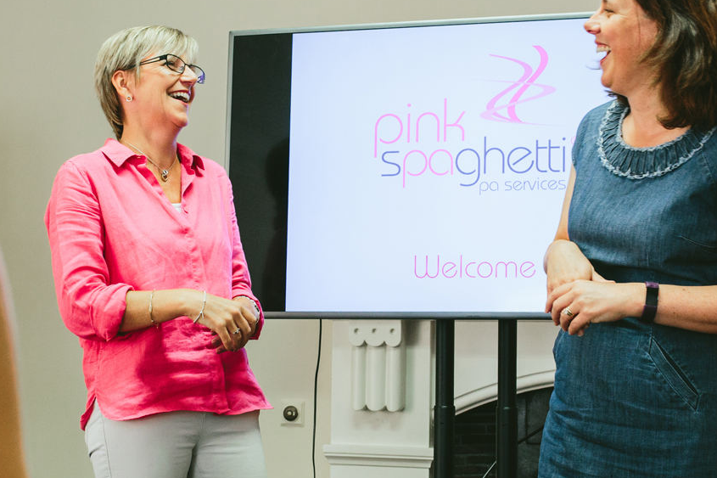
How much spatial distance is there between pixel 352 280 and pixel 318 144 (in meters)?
0.38

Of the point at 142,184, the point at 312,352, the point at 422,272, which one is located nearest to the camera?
the point at 142,184

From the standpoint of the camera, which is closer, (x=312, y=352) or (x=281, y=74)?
(x=281, y=74)

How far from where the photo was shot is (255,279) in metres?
2.75

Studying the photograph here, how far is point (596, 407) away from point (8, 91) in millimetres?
3177

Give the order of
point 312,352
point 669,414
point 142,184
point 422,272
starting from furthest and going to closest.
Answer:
point 312,352, point 422,272, point 142,184, point 669,414

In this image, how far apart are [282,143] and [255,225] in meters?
0.24

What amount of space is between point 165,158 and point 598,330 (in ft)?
3.82

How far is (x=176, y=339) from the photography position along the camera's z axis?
6.68 feet

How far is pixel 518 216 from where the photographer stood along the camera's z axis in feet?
8.59

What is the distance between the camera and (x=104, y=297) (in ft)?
6.46

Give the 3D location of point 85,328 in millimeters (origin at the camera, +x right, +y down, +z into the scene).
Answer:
(-542, 177, 2007)

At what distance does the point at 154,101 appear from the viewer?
2258 mm

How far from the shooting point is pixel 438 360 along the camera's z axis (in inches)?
97.1

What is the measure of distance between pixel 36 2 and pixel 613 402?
328 centimetres

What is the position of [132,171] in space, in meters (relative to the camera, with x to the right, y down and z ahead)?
(-0.48, -0.14, 2.19)

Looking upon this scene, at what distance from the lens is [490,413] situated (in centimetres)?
360

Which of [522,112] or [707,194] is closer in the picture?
[707,194]

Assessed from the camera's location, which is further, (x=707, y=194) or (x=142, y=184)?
(x=142, y=184)

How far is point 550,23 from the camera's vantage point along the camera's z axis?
8.70 ft

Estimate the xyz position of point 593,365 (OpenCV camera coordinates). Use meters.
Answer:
(0.34, 0.18, 1.45)

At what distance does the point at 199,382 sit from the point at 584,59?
1311 millimetres

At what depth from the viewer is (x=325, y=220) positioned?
2.74 m
